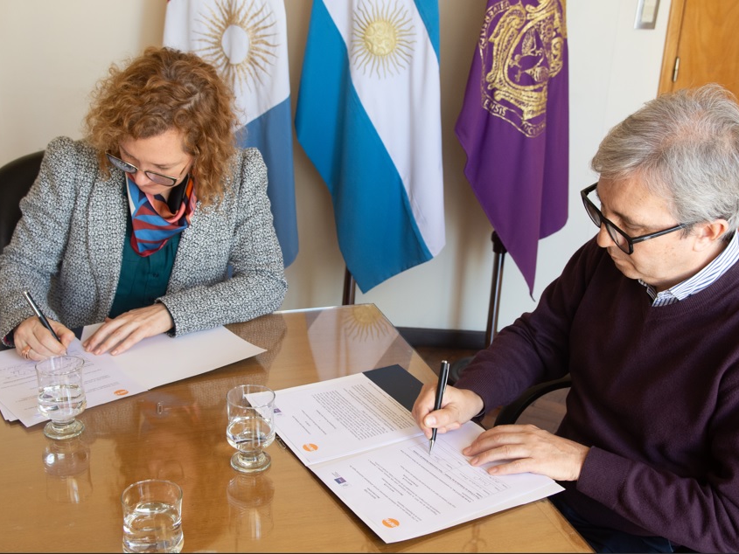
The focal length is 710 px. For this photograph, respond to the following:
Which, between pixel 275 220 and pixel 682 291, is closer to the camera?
pixel 682 291

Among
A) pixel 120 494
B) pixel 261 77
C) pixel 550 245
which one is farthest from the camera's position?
pixel 550 245

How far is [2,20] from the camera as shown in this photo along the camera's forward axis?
2.72m

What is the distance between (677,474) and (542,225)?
5.73 ft

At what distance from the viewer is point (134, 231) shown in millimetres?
1779

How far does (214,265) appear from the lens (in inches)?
73.7

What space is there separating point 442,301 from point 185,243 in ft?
5.71

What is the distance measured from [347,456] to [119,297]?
3.21 feet

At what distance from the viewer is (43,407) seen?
1203 millimetres

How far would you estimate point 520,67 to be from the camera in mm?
2599

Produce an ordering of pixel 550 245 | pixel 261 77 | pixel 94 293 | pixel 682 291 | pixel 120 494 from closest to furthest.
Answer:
pixel 120 494, pixel 682 291, pixel 94 293, pixel 261 77, pixel 550 245

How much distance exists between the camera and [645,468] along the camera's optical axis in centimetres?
114

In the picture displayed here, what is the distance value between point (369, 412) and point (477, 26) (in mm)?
2059

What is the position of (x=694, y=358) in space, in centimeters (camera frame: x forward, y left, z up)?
(121, -56, -14)

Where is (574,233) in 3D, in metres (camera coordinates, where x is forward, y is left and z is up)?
(3.19, -0.93, 0.20)

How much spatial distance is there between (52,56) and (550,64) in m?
1.91

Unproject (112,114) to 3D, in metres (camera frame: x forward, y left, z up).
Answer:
(1.64, 0.59, 0.38)

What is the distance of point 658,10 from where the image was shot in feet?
9.53

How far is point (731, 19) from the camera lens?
10.0 ft

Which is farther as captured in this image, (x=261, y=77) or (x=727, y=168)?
(x=261, y=77)

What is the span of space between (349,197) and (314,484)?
1756 mm

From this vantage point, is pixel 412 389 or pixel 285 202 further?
pixel 285 202

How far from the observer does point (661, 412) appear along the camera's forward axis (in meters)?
1.24
